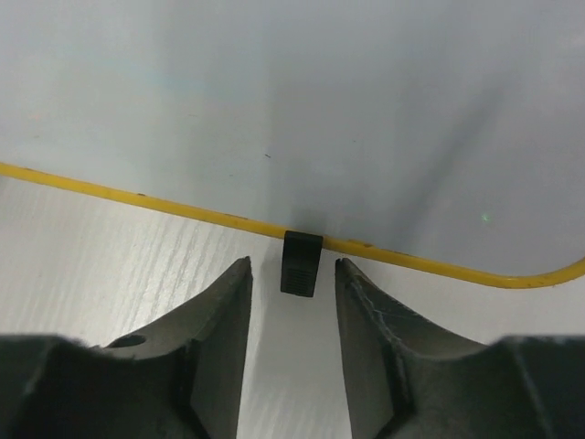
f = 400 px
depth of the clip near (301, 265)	146 millimetres.
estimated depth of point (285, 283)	151 millimetres.
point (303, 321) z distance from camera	162 millimetres.
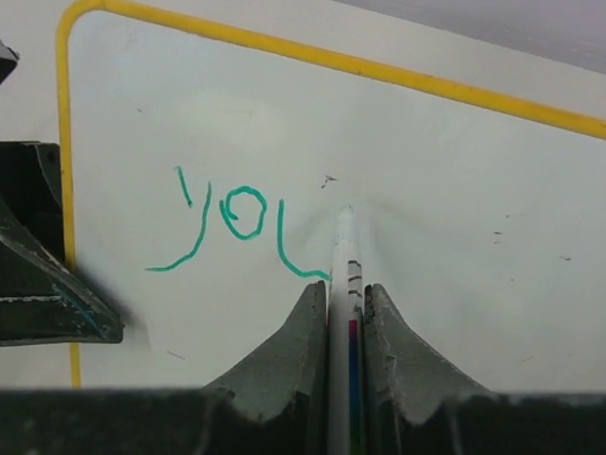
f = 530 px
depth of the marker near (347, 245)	170 millimetres.
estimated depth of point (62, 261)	307 millimetres.
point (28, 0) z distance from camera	653 millimetres.
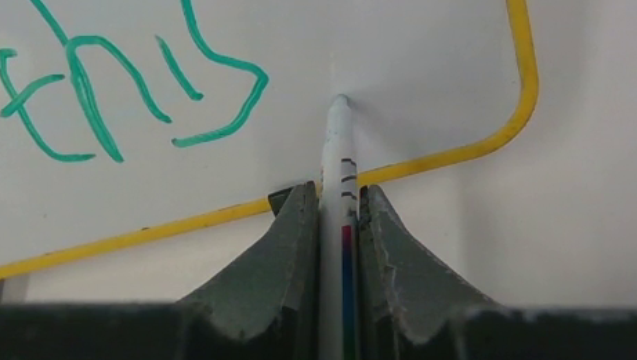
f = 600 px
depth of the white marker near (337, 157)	162 millimetres.
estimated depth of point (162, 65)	196 millimetres.
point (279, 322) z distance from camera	71 millimetres.
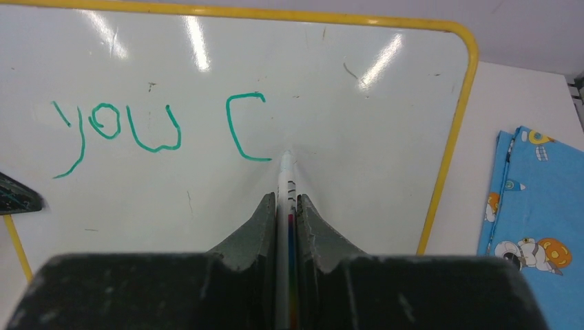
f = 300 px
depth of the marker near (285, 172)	174 millimetres.
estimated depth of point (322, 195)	229 millimetres.
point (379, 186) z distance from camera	224 millimetres.
